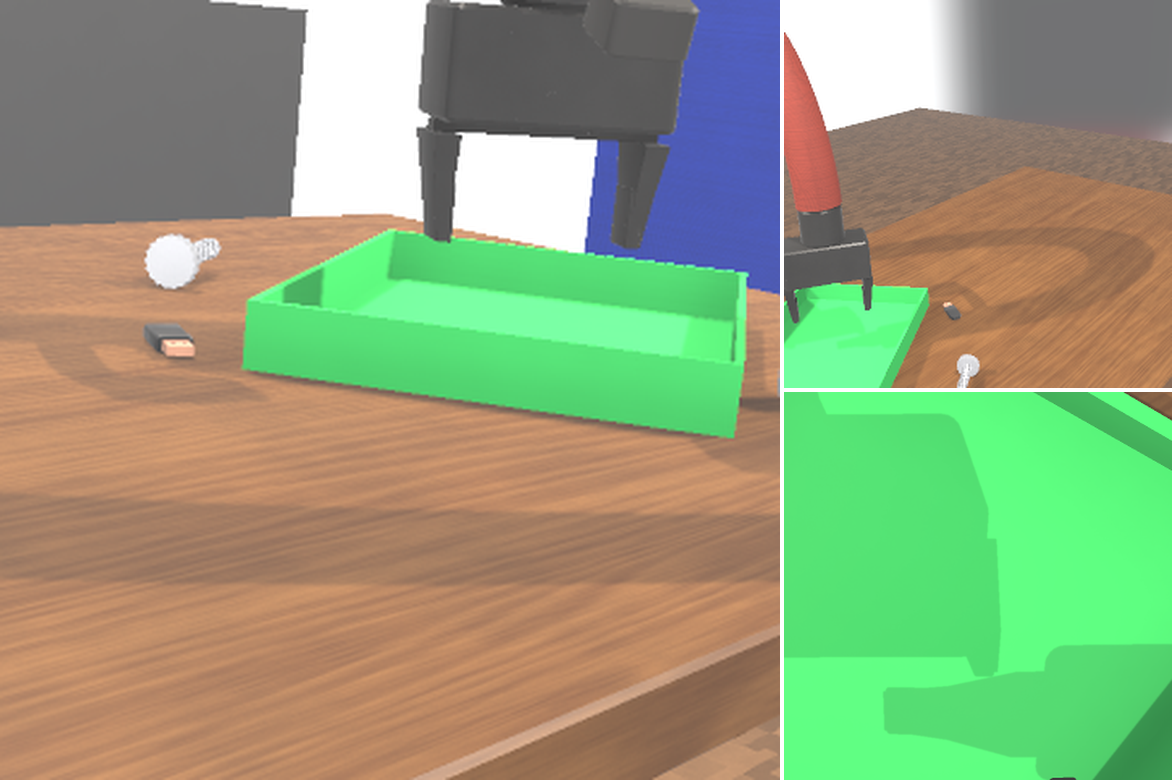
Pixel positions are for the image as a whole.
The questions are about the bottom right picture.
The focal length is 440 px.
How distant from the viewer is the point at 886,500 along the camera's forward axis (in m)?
0.141

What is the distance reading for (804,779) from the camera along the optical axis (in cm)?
16.9

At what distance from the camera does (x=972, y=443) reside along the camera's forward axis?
0.141 metres

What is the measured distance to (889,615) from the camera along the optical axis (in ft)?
0.504

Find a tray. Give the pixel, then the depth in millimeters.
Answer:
(911, 594), 153 millimeters

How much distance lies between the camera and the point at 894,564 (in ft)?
0.486

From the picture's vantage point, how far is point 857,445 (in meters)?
0.133
